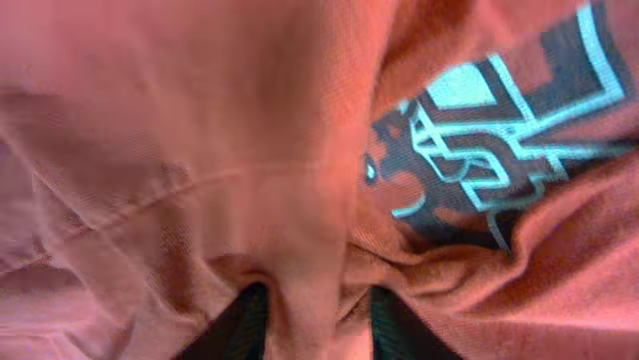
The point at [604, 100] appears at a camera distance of 7 cm.
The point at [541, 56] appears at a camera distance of 7 cm.
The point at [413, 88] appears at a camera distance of 8 cm.
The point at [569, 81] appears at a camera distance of 7 cm.
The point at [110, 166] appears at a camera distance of 10 cm.
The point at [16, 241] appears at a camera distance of 11 cm.
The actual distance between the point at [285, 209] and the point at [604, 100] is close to 8 cm.
